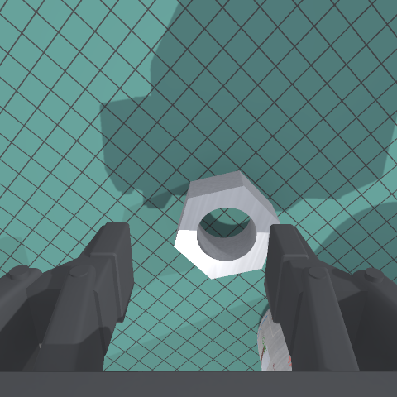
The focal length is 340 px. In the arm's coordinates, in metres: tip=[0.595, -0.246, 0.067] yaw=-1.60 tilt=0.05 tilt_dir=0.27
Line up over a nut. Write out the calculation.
Nut: at (227, 249)
Where the gripper would land: (201, 210)
Gap right in the picture ≈ 0.012 m
Gap up in the picture ≈ -0.014 m
Picture right, in the arm's axes = (cos(yaw), sin(yaw)) = (cos(-1.60), sin(-1.60)) = (-0.029, -1.000)
Picture up, in the arm's axes = (-sin(yaw), cos(yaw)) = (1.000, -0.029)
Move = gap right × picture right + gap up × picture up = 0.012 × (-0.029, -1.000) + (-0.014) × (1.000, -0.029) = (-0.014, -0.012) m
Target = tip + move = (0.595, -0.246) + (-0.014, -0.012) = (0.581, -0.258) m
Length of the move = √((-0.014)² + (-0.012)²) = 0.018 m
Lined up already (within 0.02 m)? 0.018 < 0.02, so yes
